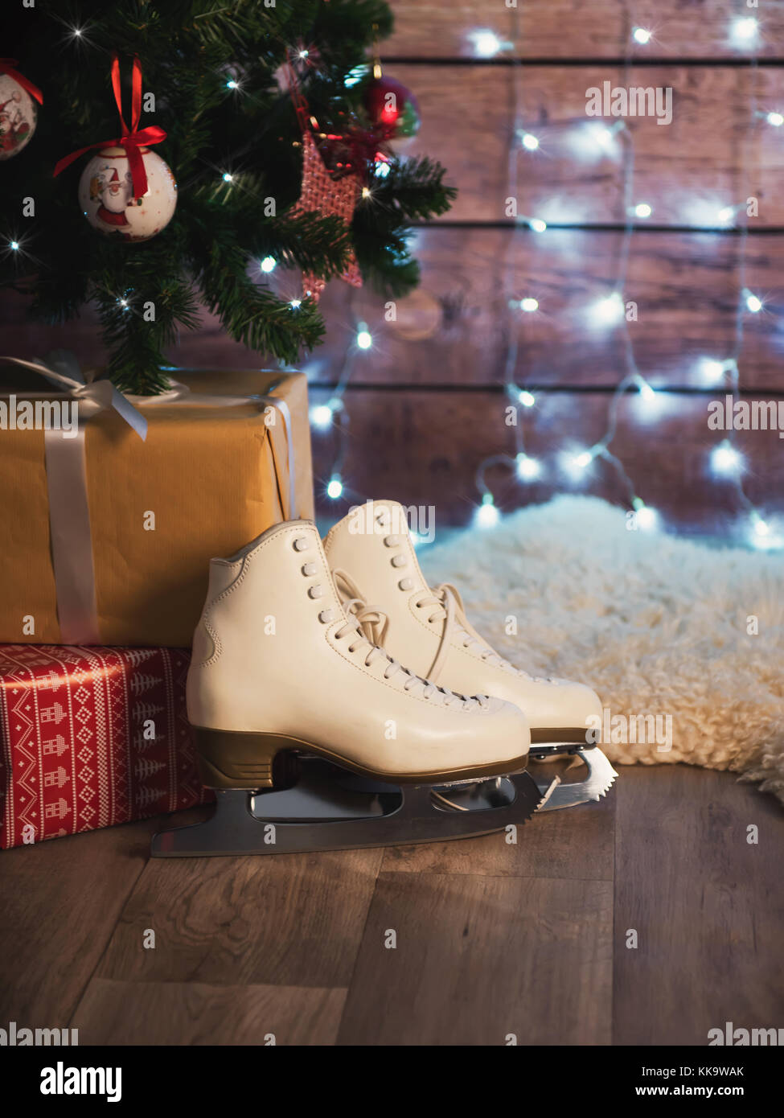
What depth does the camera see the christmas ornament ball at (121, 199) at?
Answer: 121.0 centimeters
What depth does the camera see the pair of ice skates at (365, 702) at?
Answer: 120.3 centimeters
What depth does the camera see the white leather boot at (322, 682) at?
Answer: 119.9 centimeters
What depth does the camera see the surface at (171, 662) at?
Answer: 128.2 centimeters
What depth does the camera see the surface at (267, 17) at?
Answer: 124.7 centimeters
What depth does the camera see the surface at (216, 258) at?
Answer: 128.2 centimeters
